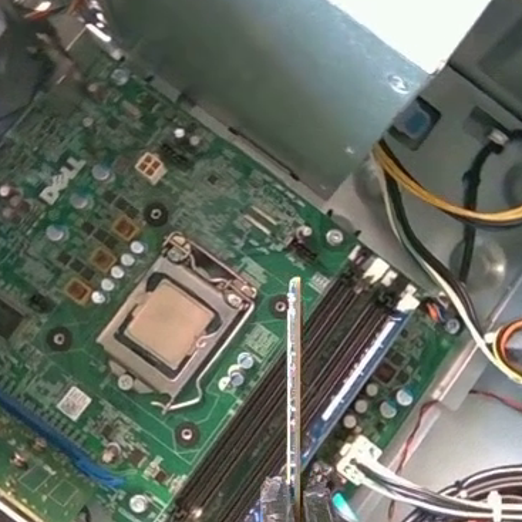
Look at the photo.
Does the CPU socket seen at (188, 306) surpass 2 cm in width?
Yes.

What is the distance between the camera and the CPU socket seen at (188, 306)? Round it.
0.27 m.

